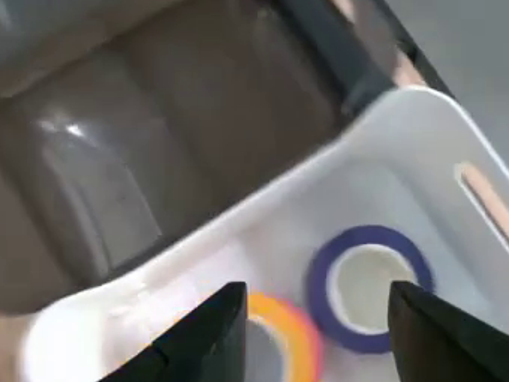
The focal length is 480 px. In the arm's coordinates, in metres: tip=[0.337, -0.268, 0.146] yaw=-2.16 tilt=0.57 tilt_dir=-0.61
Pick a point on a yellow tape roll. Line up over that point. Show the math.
Yellow tape roll: at (279, 358)
Going straight down, the gripper lands at: (300, 311)
Offset right in the picture ≈ -0.009 m
Offset up in the picture ≈ -0.019 m
Picture right, in the arm's axes = (cos(yaw), sin(yaw)) = (cos(-2.16), sin(-2.16)) = (-0.556, -0.831)
Picture up, in the arm's axes = (-sin(yaw), cos(yaw)) = (0.831, -0.556)
Move = offset right × picture right + offset up × picture up = -0.009 × (-0.556, -0.831) + (-0.019) × (0.831, -0.556) = (-0.011, 0.018) m
Target = tip + move = (0.337, -0.268) + (-0.011, 0.018) = (0.326, -0.250) m
Length of the move = √((-0.011)² + 0.018²) = 0.021 m
Already lined up (within 0.02 m)? 0.021 ≥ 0.02, so no
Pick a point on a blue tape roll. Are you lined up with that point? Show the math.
Blue tape roll: at (366, 285)
Going straight down, the gripper lands at: (300, 311)
Offset right in the picture ≈ 0.034 m
Offset up in the picture ≈ 0.013 m
Picture right, in the arm's axes = (cos(yaw), sin(yaw)) = (cos(-2.16), sin(-2.16)) = (-0.556, -0.831)
Picture up, in the arm's axes = (-sin(yaw), cos(yaw)) = (0.831, -0.556)
Move = offset right × picture right + offset up × picture up = 0.034 × (-0.556, -0.831) + 0.013 × (0.831, -0.556) = (-0.008, -0.035) m
Target = tip + move = (0.337, -0.268) + (-0.008, -0.035) = (0.329, -0.303) m
Length of the move = √((-0.008)² + (-0.035)²) = 0.036 m
Lined up (within 0.02 m)? 0.036 ≥ 0.02, so no
